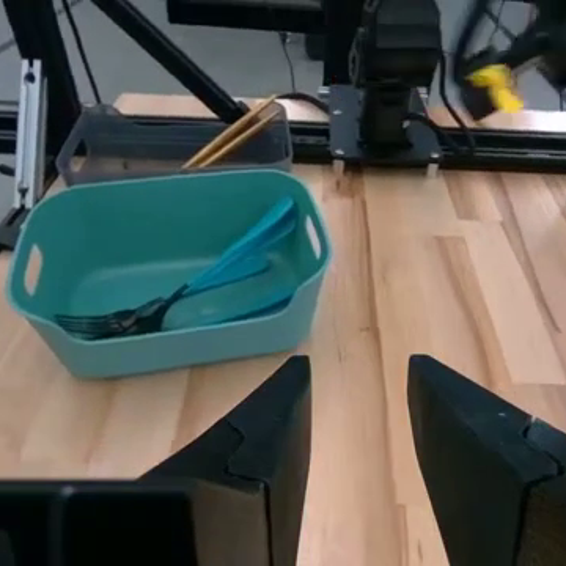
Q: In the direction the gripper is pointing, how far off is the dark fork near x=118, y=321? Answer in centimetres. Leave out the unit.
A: 25.3
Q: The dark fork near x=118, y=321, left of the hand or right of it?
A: left
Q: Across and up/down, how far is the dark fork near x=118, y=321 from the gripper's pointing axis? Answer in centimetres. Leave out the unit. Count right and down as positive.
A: -16.2, 10.4
